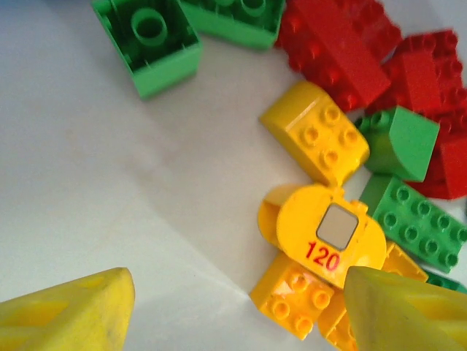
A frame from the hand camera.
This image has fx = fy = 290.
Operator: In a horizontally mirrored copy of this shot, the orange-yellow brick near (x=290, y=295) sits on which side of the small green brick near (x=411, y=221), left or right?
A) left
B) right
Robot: B
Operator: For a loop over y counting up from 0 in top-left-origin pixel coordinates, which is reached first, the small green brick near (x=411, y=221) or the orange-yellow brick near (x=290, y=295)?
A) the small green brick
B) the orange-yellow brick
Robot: A
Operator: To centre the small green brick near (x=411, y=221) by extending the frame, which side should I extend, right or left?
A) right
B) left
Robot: A
